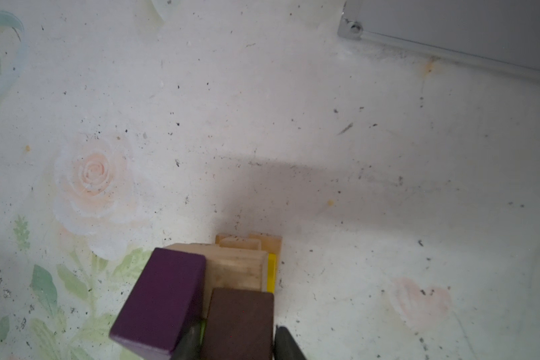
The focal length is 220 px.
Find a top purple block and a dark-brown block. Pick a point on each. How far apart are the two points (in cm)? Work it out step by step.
Top purple block: at (161, 309), depth: about 9.4 cm
Dark-brown block: at (239, 328), depth: about 9.0 cm
Gap across the image: about 3.3 cm
Depth gap = 9.4 - 9.0 = 0.4 cm
Total distance = sqrt(gap across the image^2 + depth gap^2) = sqrt(3.3^2 + 0.4^2) = 3.3 cm
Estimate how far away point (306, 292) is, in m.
0.17
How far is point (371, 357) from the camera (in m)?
0.16
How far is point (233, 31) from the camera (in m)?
0.18
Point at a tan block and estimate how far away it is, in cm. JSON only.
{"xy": [237, 267], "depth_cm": 10.7}
